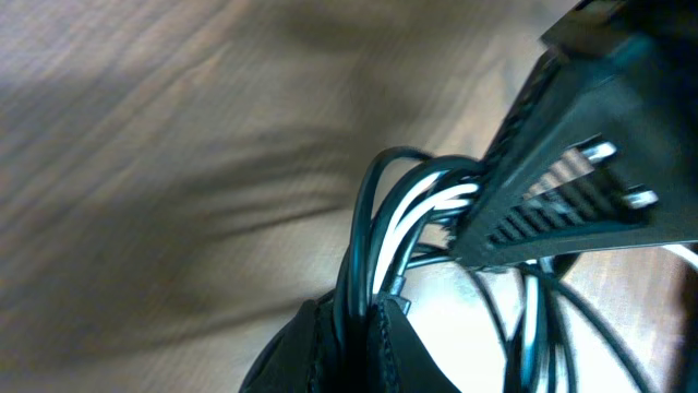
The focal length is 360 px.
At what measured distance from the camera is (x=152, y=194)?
0.711ft

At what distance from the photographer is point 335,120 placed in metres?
0.250

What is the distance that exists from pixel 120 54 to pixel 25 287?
0.153 m

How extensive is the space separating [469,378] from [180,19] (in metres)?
0.311

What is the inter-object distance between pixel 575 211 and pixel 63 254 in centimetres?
25.5

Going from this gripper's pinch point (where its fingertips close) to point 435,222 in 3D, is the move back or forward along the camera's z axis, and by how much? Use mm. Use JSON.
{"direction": "forward", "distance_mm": 38}

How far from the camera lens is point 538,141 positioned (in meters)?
0.104

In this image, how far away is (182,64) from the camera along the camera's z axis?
0.240 meters

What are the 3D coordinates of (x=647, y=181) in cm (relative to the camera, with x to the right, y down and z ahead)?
(8.2, -0.4, 9.7)

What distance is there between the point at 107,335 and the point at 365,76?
0.232 m

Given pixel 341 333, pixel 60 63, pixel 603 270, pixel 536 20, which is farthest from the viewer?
pixel 536 20

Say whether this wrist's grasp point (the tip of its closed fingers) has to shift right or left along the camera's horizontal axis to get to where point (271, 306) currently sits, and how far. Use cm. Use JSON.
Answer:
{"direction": "left", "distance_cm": 4.8}

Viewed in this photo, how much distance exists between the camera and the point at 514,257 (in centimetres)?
13.4

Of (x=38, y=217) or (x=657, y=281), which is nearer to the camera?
(x=38, y=217)

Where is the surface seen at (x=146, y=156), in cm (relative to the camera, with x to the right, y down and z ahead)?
(-12.9, -2.5, 22.2)

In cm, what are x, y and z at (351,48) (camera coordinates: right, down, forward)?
(0.0, -11.2, 26.7)

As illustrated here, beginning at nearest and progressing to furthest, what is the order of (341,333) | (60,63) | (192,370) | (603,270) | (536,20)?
(341,333) → (192,370) → (60,63) → (603,270) → (536,20)

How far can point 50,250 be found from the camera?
0.656ft

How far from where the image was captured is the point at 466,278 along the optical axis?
23.9 centimetres

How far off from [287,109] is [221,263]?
0.111 meters

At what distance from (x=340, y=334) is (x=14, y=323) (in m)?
0.209

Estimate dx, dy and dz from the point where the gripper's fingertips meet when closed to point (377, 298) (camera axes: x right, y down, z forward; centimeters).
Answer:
(0.7, -0.8, -0.6)

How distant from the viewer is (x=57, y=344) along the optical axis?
0.622ft

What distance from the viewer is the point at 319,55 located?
260 millimetres

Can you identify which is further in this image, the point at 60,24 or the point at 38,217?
the point at 60,24

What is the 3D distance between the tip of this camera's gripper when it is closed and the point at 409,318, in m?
0.144

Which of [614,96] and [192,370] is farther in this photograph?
[192,370]
